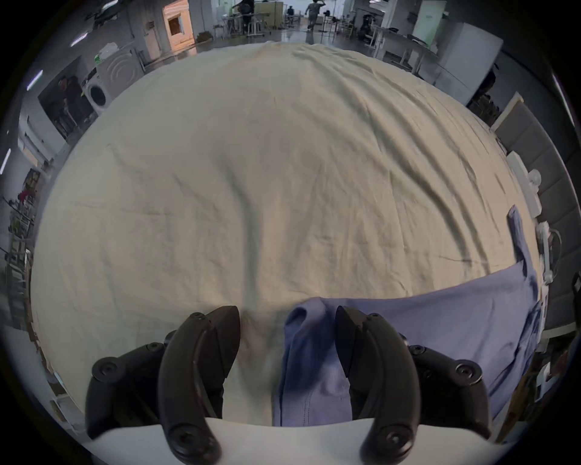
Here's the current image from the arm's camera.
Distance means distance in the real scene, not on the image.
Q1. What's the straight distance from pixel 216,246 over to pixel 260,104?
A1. My estimate is 174 millimetres.

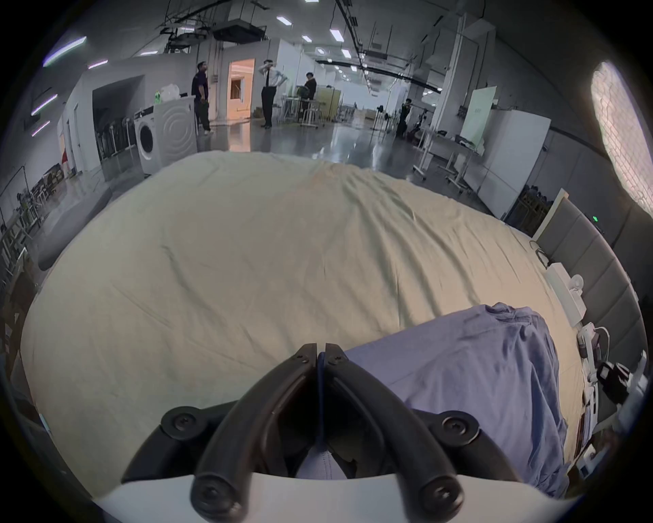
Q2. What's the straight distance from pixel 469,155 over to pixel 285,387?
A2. My estimate is 3751 millimetres.

